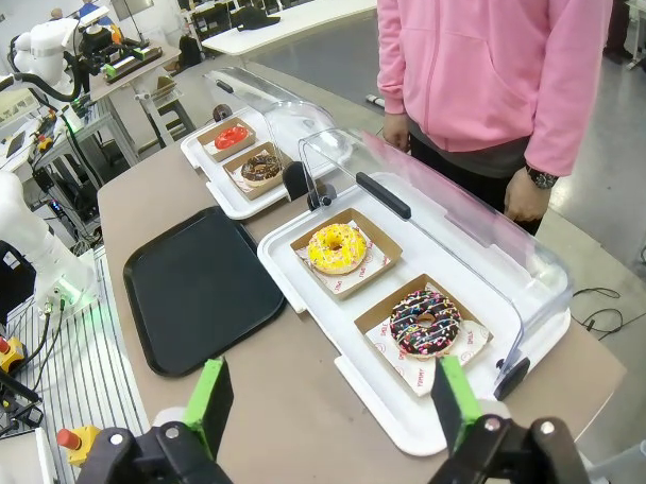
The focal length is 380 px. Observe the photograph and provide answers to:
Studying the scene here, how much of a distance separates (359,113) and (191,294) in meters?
2.200

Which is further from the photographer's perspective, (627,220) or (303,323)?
(627,220)

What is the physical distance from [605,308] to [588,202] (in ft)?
2.039

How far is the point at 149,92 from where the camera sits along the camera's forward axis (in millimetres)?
1858

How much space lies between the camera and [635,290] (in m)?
1.207

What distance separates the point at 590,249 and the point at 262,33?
1.847 metres

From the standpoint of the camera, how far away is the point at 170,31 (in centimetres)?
446.5

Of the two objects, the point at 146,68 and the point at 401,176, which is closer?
the point at 401,176

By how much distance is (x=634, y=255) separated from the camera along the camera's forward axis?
131.3cm

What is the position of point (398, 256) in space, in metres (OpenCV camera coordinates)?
(0.115, 0.022, 0.573)

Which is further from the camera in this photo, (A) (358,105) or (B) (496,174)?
(A) (358,105)

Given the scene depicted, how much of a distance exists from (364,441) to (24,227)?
0.859m

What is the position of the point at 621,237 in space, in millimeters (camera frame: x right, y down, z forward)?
(1380, -28, 1394)

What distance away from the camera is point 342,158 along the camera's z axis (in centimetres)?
55.6

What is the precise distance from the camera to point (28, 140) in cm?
179.4

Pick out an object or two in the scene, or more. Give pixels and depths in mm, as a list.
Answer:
- sprinkle donut (425, 323): 475 mm

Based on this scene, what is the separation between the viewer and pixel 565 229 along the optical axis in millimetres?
1505

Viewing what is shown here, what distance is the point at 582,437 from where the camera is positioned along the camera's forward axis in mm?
943
